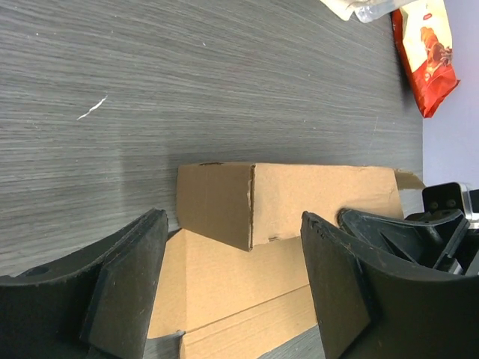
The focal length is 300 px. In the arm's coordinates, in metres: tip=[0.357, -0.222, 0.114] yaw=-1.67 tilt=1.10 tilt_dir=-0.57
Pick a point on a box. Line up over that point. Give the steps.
Box: at (247, 206)
Going straight down, the gripper lands at: (148, 209)
Offset right in the picture: about 0.021 m
Offset up in the picture: about 0.004 m
Picture right, in the arm's axes = (cos(yaw), sin(yaw)) = (cos(-1.67), sin(-1.67)) = (-0.099, -0.995)
Picture up, in the arm's axes = (-sin(yaw), cos(yaw)) = (0.995, -0.099)
Move = offset right * picture right + offset up * picture up = 0.021 * (-0.099, -0.995) + 0.004 * (0.995, -0.099) = (0.002, -0.021) m
New position = tip + move = (0.357, -0.222) + (0.002, -0.021) = (0.359, -0.243) m
Distance to move = sqrt(0.002^2 + (-0.021)^2) = 0.021 m
Lined up to begin with (within 0.02 m)? 0.021 >= 0.02, so no
